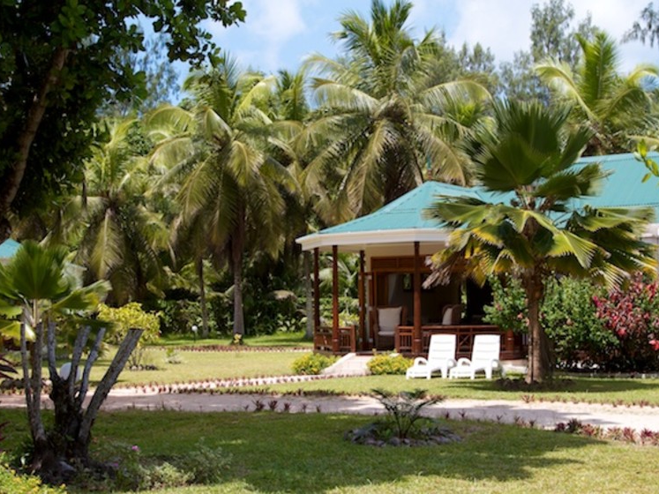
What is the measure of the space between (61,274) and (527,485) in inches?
263

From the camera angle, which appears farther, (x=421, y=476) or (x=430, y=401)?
(x=430, y=401)

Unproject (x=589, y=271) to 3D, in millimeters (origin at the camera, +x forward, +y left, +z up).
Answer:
(14752, -4193, -391)

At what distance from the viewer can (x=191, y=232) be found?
33.4 m

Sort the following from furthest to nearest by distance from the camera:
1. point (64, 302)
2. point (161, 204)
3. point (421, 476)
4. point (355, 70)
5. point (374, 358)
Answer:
1. point (161, 204)
2. point (355, 70)
3. point (374, 358)
4. point (64, 302)
5. point (421, 476)

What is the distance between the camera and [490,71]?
55111mm

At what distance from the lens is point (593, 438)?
33.9ft

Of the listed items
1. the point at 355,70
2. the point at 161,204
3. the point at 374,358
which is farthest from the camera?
the point at 161,204

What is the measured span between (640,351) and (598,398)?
4758 millimetres

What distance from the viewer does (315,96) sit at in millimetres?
29485

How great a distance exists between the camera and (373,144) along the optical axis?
28.7m

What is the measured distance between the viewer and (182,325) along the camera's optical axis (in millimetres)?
39478

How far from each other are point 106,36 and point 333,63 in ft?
73.9

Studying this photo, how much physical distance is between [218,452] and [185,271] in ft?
107

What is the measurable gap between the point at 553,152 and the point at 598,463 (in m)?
6.92

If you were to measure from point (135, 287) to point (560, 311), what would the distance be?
845 inches

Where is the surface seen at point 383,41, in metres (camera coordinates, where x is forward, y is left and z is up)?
(30.31, -1.78, 6.82)

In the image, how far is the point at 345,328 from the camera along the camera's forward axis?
22.2 metres

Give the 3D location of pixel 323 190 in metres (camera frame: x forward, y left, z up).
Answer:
(32.34, 0.22, 2.01)

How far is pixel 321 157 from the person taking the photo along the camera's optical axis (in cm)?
2977

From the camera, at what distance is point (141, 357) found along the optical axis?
2312 cm

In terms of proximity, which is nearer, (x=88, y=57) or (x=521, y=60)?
(x=88, y=57)

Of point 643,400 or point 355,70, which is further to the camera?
point 355,70
